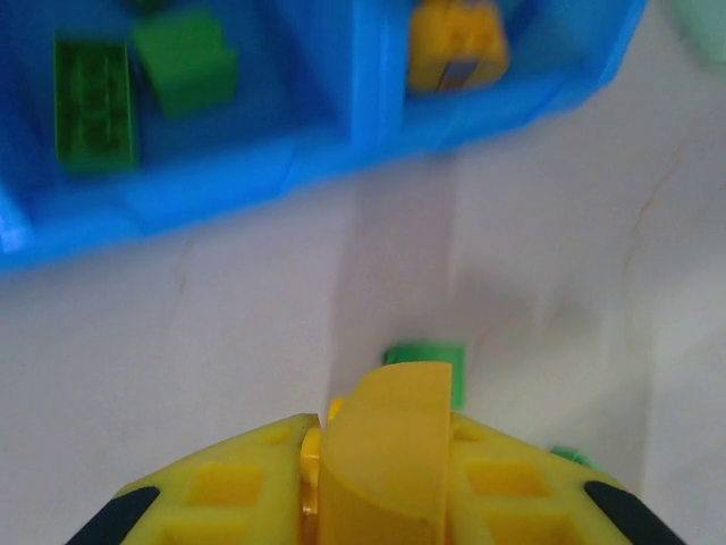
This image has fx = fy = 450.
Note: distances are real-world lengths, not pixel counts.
What's the distance between the spot at pixel <68, 270> and the spot at pixel <229, 173>? -> Around 98 millimetres.
Guess how far the spot at pixel <336, 208> is from the lens. -> Around 251 millimetres.
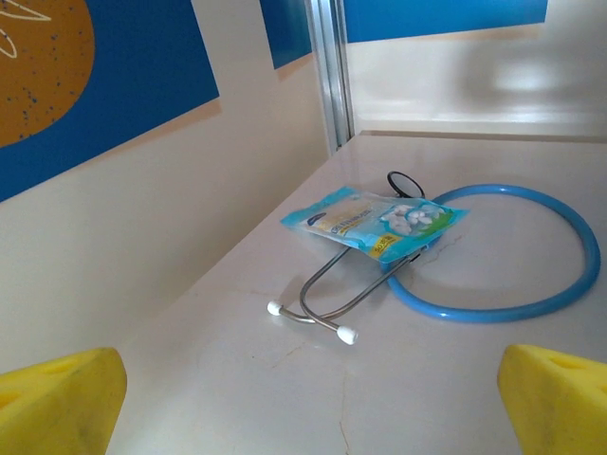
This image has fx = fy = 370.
What's the distance between the spot at pixel <48, 55> and the spot at pixel <477, 336>? -> Around 348 millimetres.
Guess how far the spot at pixel <301, 315> is from the lens. -> Around 287 millimetres.
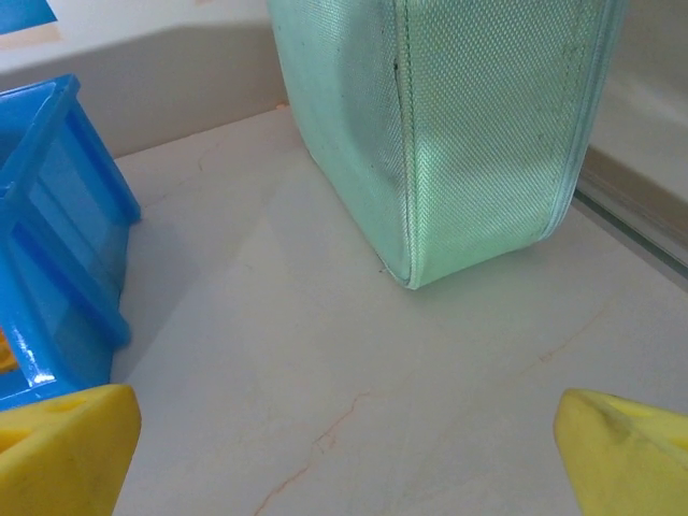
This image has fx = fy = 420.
What's the distance between the spot at pixel <615, 302> and the spot at pixel <504, 129>? -> Around 120 millimetres.
Guess how far the spot at pixel <165, 189> is from the lens. -> Around 393 millimetres.
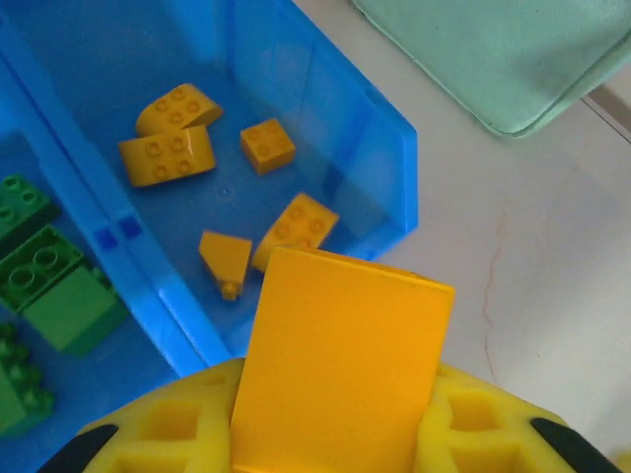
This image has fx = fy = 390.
What's the distance between the spot at pixel <37, 88> and the spot at pixel <15, 147>? -> Around 126 millimetres.
Guess how far the spot at pixel <527, 147> is from the lens. -> Around 372 millimetres.
